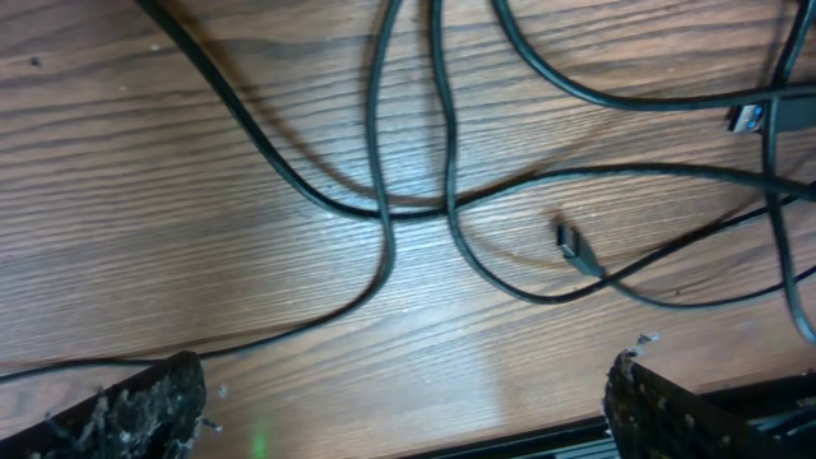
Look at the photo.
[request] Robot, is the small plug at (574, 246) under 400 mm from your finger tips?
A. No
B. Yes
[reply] B.
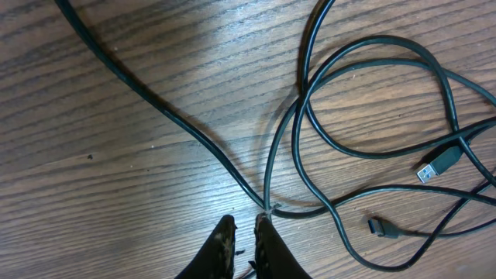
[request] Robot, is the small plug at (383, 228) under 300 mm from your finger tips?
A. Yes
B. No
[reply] A.
